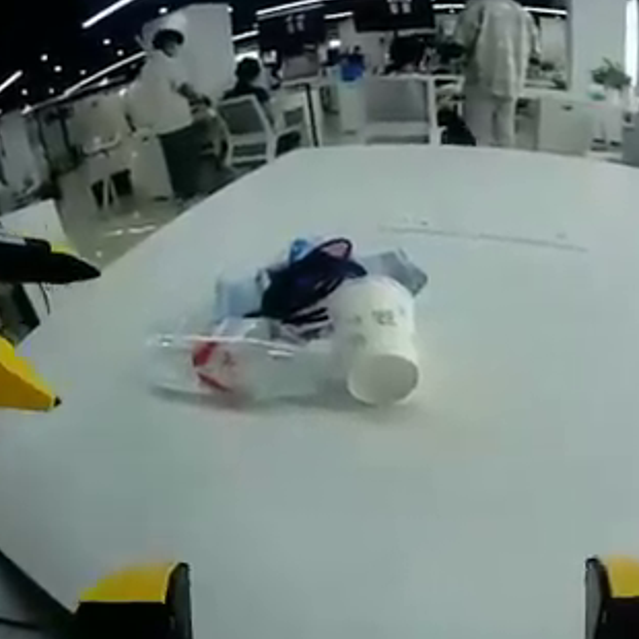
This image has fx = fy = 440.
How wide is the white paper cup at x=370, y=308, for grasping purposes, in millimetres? Approximately 60 mm.
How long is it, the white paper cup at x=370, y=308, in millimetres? Approximately 102 mm.
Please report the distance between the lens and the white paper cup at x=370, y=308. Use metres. Approximately 0.324 m.
